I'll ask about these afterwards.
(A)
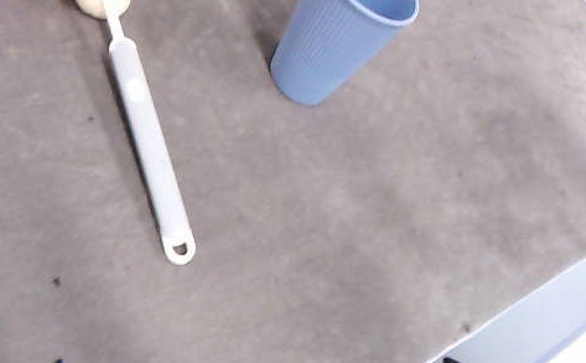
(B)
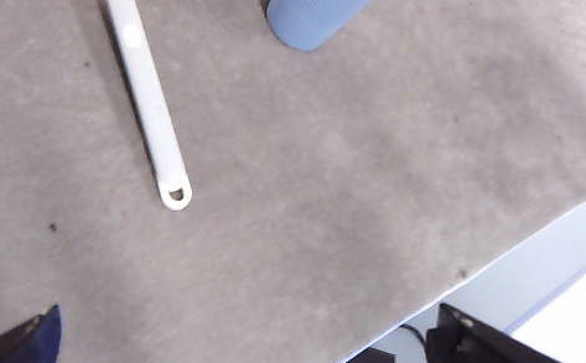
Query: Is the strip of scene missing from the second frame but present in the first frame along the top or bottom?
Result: top
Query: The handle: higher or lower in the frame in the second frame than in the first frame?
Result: higher
